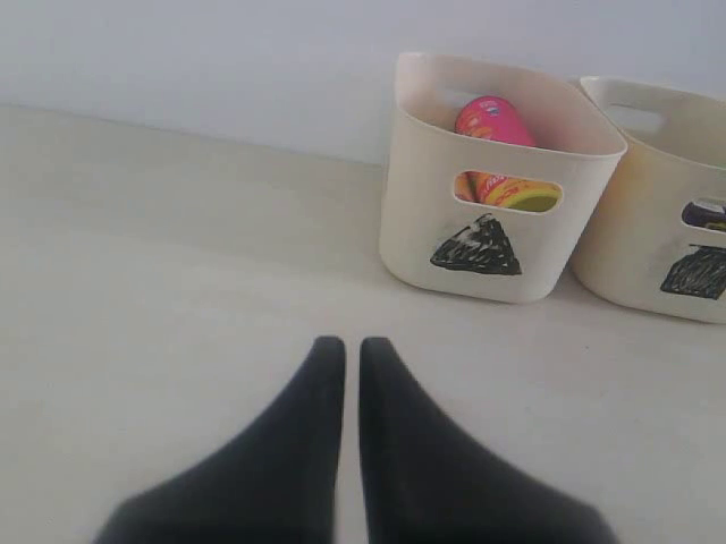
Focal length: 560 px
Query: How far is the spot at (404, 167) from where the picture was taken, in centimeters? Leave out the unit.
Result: 41.7
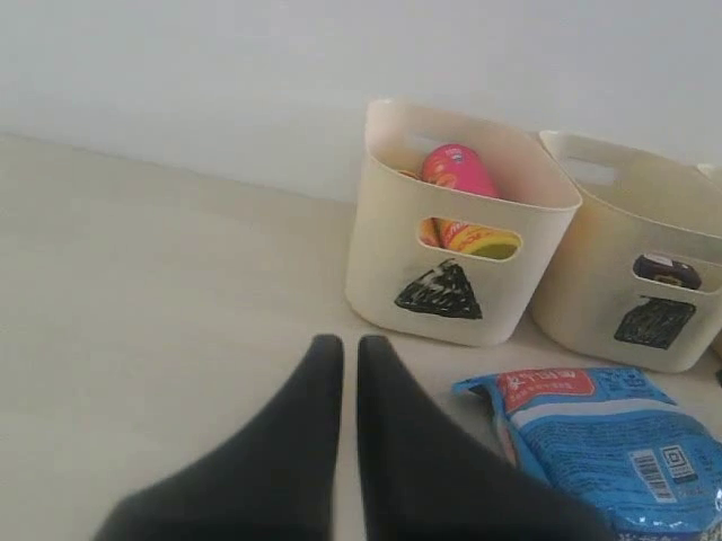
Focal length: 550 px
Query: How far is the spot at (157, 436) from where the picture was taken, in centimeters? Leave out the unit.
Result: 33.8
